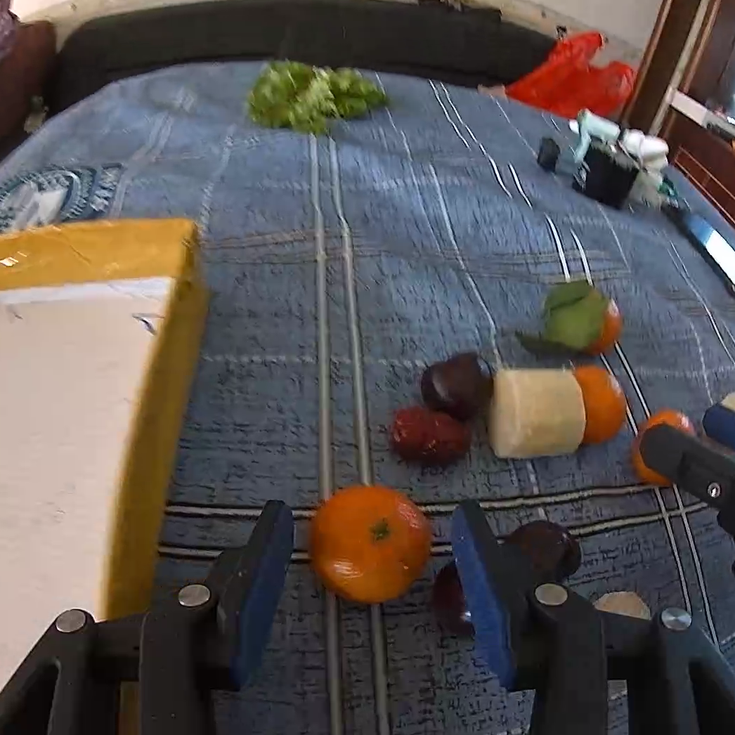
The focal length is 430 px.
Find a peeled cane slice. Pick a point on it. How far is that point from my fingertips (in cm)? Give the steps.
Where the fingertips would meet: at (372, 511), depth ≈ 13.1 cm
Peeled cane slice: at (537, 415), depth ≈ 15.1 cm
Forward = object depth - fingertip depth = 15.1 - 13.1 = 2.0 cm
Right of the fingertips ≈ 6.0 cm
Down from the fingertips ≈ -2.8 cm
Total distance = sqrt(forward^2 + right^2 + down^2) = sqrt(2.0^2 + 6.0^2 + (-2.8)^2) = 6.9 cm
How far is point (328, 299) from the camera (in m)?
0.21
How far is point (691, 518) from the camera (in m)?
0.17
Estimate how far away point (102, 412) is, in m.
0.15
